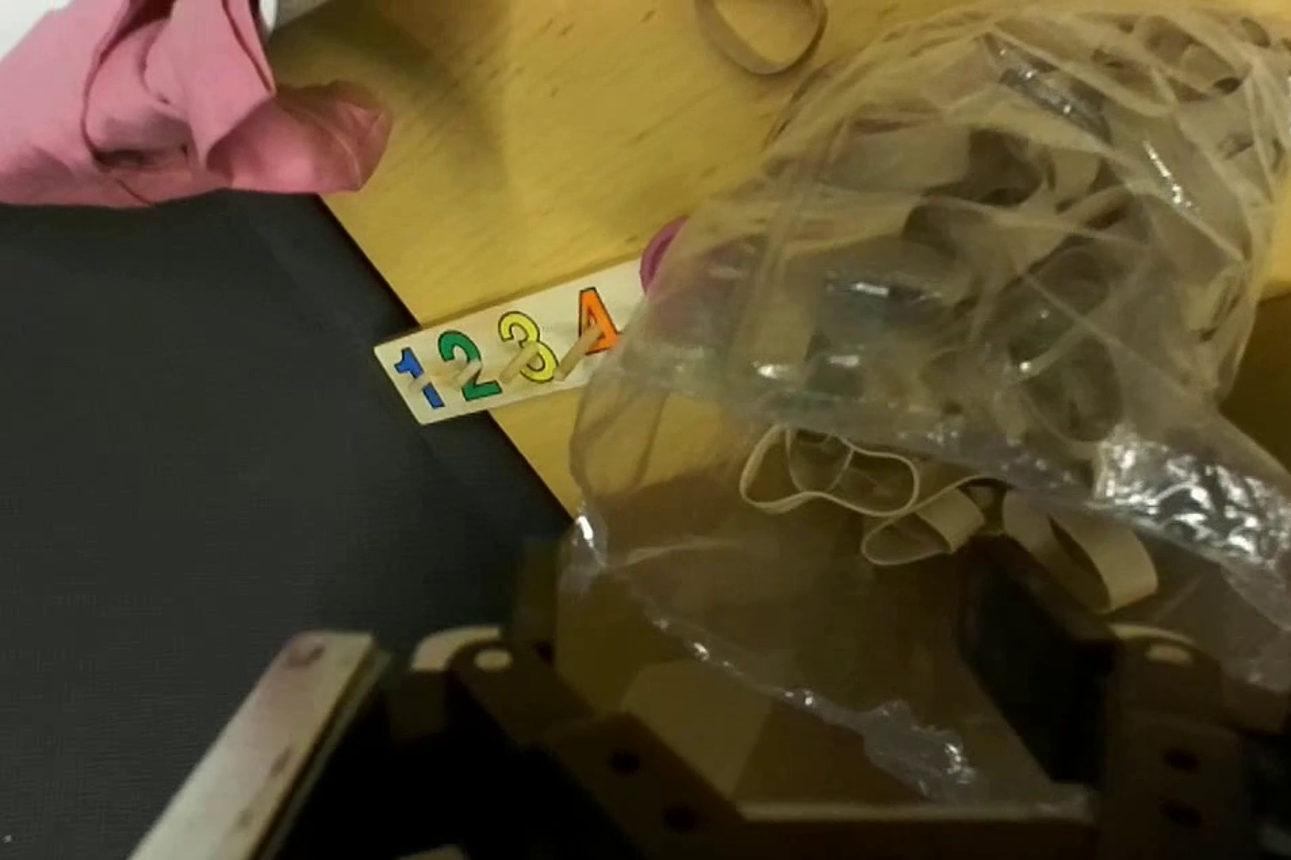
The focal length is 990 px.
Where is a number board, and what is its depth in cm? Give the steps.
Position in the image: (509, 344)
Endpoints: (503, 302), (534, 397)
Apparent size = √((534 - 503)² + (397 - 302)²) = 100 px
Physical size ≈ 5.3 cm
Distance from the camera = focal length × physical size / apparent size = 990 × 5.3 / 100 = 52.5 cm
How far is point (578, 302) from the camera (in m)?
0.476
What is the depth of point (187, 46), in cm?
28.2
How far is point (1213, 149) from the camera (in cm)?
24.7
